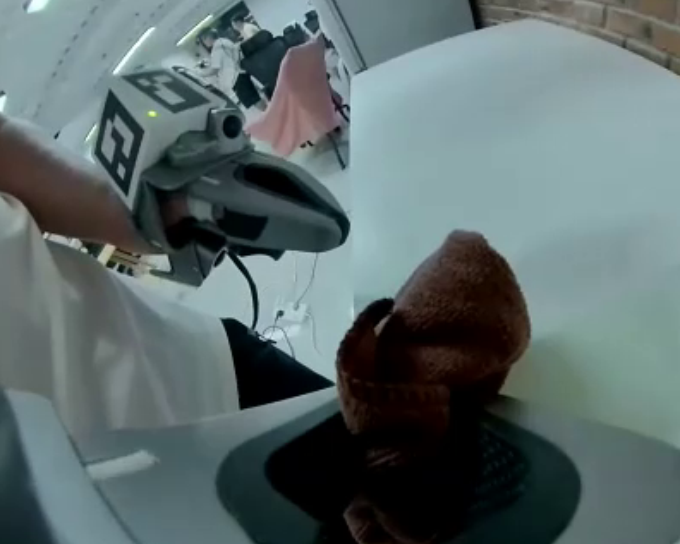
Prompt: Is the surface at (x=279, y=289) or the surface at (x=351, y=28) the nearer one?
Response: The surface at (x=351, y=28)

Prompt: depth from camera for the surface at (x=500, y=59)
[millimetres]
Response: 359 millimeters

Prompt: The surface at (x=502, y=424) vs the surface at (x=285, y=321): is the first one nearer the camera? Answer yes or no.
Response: Yes

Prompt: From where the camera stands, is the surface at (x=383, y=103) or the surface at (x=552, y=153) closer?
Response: The surface at (x=552, y=153)

